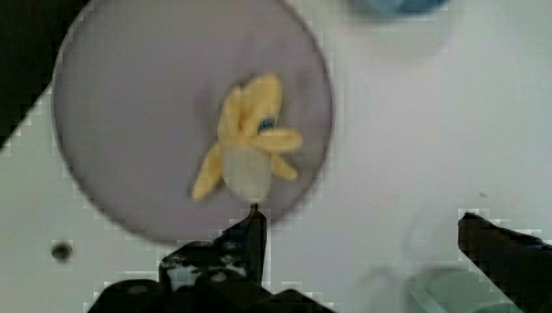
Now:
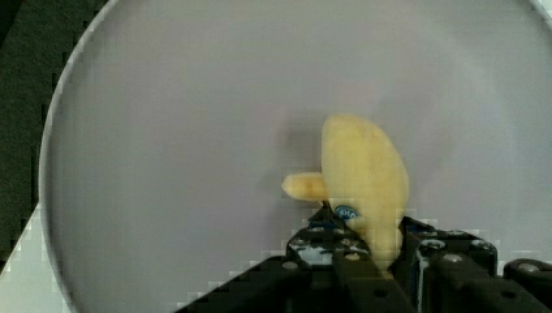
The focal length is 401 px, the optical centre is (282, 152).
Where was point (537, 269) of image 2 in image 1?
on the gripper
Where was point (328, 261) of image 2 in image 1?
on the gripper
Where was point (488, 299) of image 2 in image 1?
on the gripper
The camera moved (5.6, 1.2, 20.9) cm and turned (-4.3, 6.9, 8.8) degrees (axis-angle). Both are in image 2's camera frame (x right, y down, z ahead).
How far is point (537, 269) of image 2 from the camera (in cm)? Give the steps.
Match in image 1: it moves with the camera, so can't triangulate
Depth ≈ 11.1 cm
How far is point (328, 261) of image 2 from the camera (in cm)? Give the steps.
Match in image 1: it moves with the camera, so can't triangulate
Depth ≈ 11.3 cm
